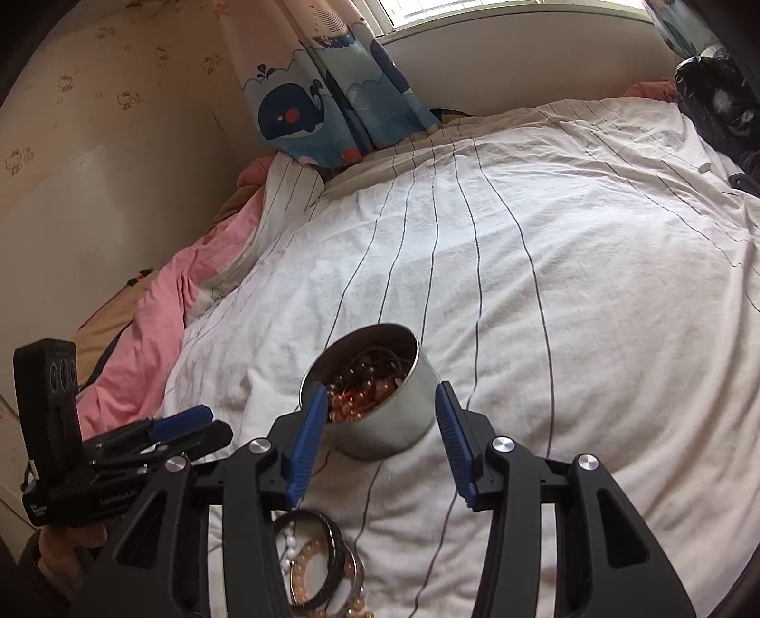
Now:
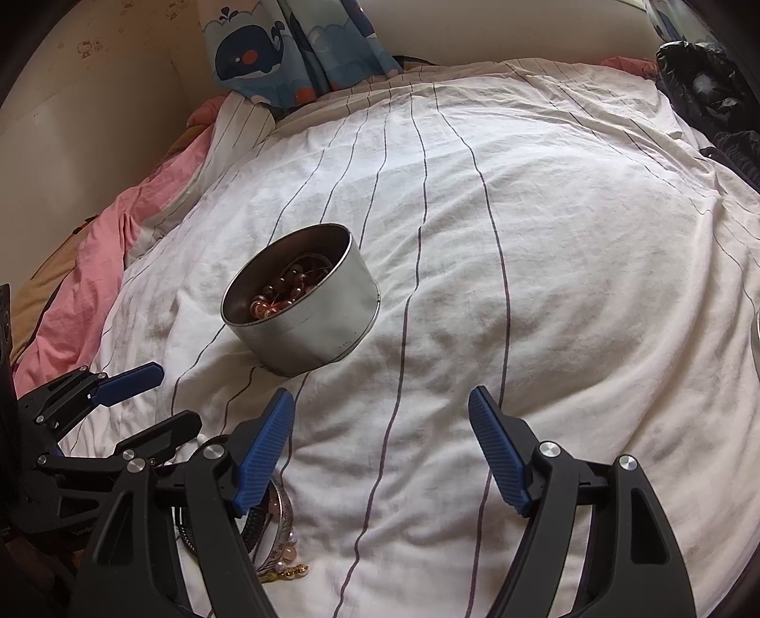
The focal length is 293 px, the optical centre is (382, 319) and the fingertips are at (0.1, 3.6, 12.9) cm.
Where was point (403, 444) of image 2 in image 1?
[461, 522]
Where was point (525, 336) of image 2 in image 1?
[565, 433]
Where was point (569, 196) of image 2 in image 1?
[612, 278]
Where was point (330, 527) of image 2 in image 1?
[396, 584]
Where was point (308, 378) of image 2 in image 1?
[383, 467]
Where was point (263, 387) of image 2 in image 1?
[340, 470]
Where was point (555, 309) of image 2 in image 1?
[592, 407]
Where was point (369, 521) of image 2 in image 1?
[429, 580]
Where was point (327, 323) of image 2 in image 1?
[400, 419]
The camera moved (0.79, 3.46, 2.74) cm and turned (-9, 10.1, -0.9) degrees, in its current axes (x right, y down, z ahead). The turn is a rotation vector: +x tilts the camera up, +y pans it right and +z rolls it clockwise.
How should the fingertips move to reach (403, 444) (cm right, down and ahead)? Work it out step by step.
In image 1: (461, 522)
Lens distortion: too large to triangulate
Depth by eye ≈ 12.6 cm
Right of the camera ≈ 1.0 cm
Down from the camera ≈ 5.8 cm
From the fingertips = (right, down, depth) − fingertips = (1.0, 5.8, 12.6) − (0.1, 3.6, 12.9) = (0.9, 2.2, -0.3) cm
Is that point where the fingertips would close? no
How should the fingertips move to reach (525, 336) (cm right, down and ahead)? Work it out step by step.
In image 1: (565, 433)
Lens distortion: too large to triangulate
Depth by eye ≈ 13.0 cm
Right of the camera ≈ 6.9 cm
Down from the camera ≈ 0.8 cm
From the fingertips = (right, down, depth) − fingertips = (6.9, 0.8, 13.0) − (0.1, 3.6, 12.9) = (6.8, -2.8, 0.1) cm
Is that point where the fingertips would close? no
